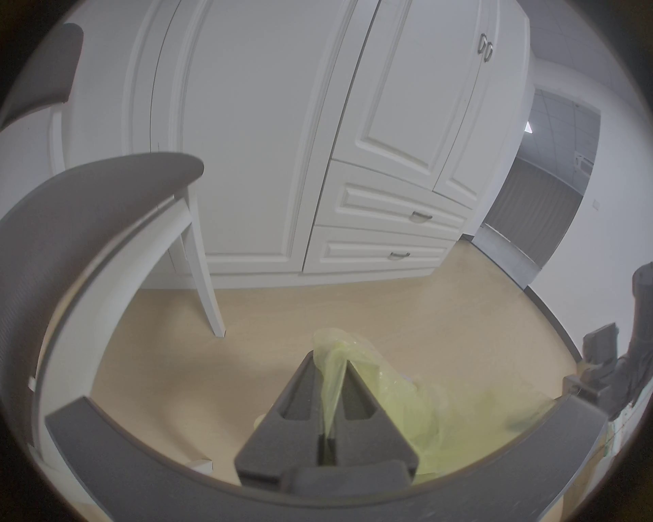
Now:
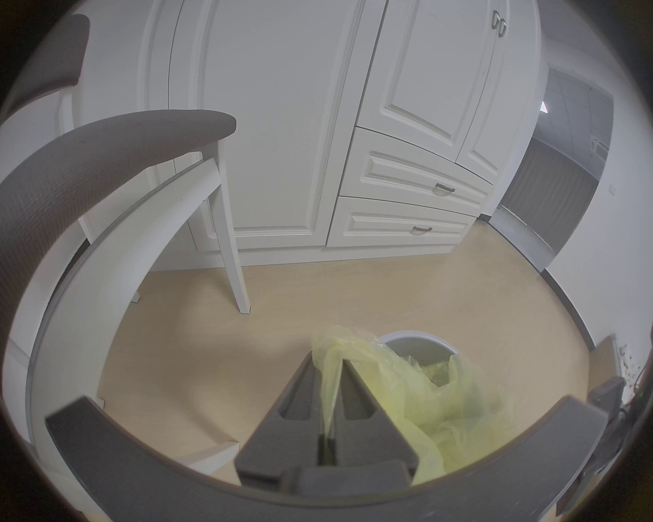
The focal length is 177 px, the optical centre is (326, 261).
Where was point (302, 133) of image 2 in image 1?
[277, 165]
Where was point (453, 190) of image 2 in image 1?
[430, 217]
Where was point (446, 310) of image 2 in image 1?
[422, 334]
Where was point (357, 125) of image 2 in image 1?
[332, 158]
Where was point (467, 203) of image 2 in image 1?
[445, 228]
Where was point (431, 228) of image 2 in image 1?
[408, 254]
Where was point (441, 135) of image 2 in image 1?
[418, 165]
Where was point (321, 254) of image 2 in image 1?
[298, 279]
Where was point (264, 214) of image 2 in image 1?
[240, 241]
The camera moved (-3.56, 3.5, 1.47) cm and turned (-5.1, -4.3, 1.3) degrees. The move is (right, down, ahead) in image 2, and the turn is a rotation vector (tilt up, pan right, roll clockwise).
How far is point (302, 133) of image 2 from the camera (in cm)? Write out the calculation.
In image 1: (277, 165)
Lens distortion: too large to triangulate
Estimated depth: about 32.7 cm
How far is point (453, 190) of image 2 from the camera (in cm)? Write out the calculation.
In image 1: (430, 217)
Lens distortion: too large to triangulate
Estimated depth: about 54.0 cm
